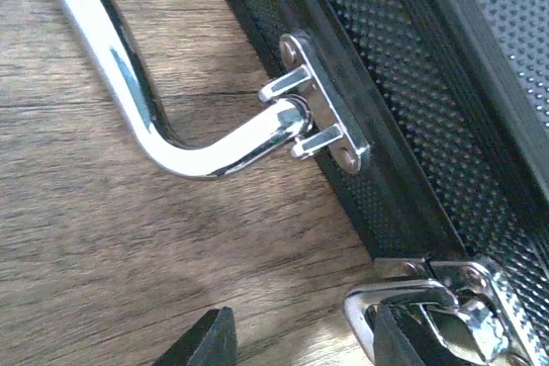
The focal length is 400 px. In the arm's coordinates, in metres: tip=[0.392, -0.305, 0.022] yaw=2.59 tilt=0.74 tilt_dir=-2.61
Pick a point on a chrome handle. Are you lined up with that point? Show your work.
Chrome handle: pixel (93, 14)
Where the gripper would land if lowered vertically: (289, 326)
Gap right in the image ~ -0.052 m
Gap up in the image ~ 0.074 m
Image right, in the arm's axes = (cos(yaw), sin(yaw)) = (cos(2.59), sin(2.59)) = (-0.852, 0.524)
Image up, in the arm's axes = (-sin(yaw), cos(yaw)) = (-0.524, -0.852)
Move = gap right * image right + gap up * image up = -0.052 * (-0.852, 0.524) + 0.074 * (-0.524, -0.852) = (0.006, -0.090) m
Goal = tip + move = (0.392, -0.305) + (0.006, -0.090) = (0.398, -0.395) m
Distance to move = sqrt(0.006**2 + (-0.090)**2) = 0.090 m
Lined up (within 0.02 m)? 0.090 >= 0.02, so no
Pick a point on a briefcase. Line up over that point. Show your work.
Briefcase: pixel (446, 73)
Where the gripper would land if lowered vertically: (289, 326)
Gap right in the image ~ 0.007 m
Gap up in the image ~ 0.046 m
Image right, in the arm's axes = (cos(yaw), sin(yaw)) = (cos(2.59), sin(2.59)) = (-0.852, 0.524)
Image up, in the arm's axes = (-sin(yaw), cos(yaw)) = (-0.524, -0.852)
Move = gap right * image right + gap up * image up = 0.007 * (-0.852, 0.524) + 0.046 * (-0.524, -0.852) = (-0.030, -0.036) m
Goal = tip + move = (0.392, -0.305) + (-0.030, -0.036) = (0.362, -0.341) m
Distance to move = sqrt((-0.030)**2 + (-0.036)**2) = 0.047 m
Lined up already (within 0.02 m)? 0.047 >= 0.02, so no
